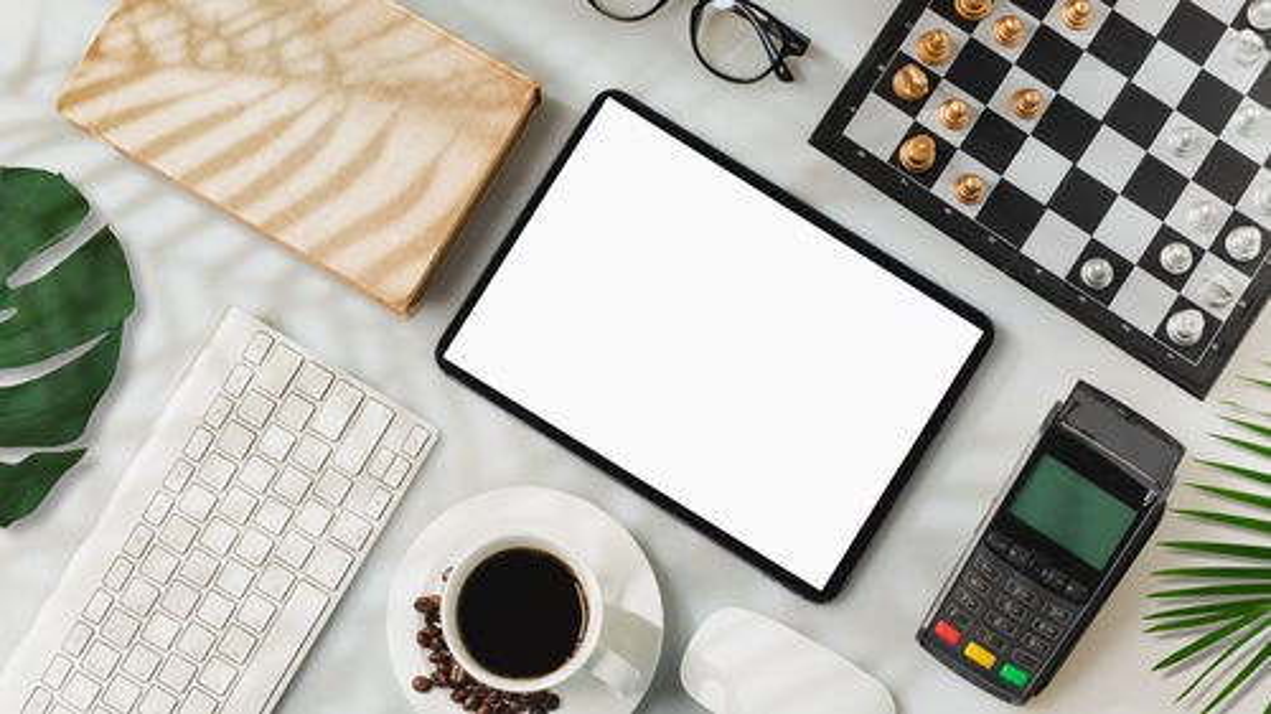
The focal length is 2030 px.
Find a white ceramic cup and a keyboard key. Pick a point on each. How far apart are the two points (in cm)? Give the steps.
White ceramic cup: at (585, 646), depth ≈ 101.3 cm
Keyboard key: at (278, 649), depth ≈ 109.3 cm
Gap across the image ≈ 16.8 cm
Depth gap = 109.3 − 101.3 = 8.0 cm
Total distance = √(gap across the image² + depth gap²) = √(16.8² + 8.0²) = 18.6 cm
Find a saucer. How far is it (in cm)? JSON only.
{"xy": [565, 529], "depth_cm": 108.6}
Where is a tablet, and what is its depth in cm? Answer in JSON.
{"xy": [713, 346], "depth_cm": 109.0}
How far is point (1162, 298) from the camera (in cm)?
108.3
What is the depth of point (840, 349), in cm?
108.5
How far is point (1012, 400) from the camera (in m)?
1.092
